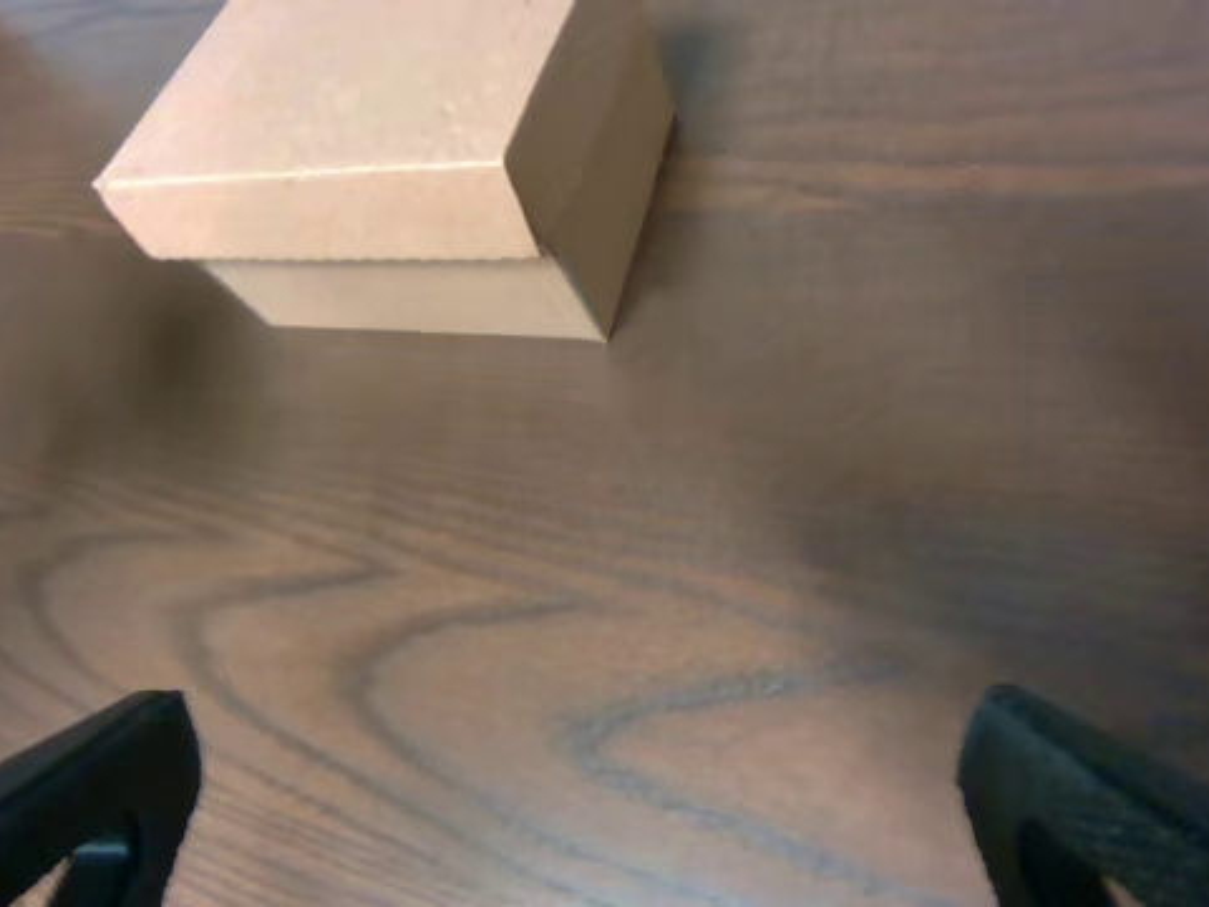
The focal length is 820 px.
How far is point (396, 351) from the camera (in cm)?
38.7
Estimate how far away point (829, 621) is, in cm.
26.5
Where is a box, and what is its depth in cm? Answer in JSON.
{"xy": [389, 154], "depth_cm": 27.7}
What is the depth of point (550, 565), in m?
0.309
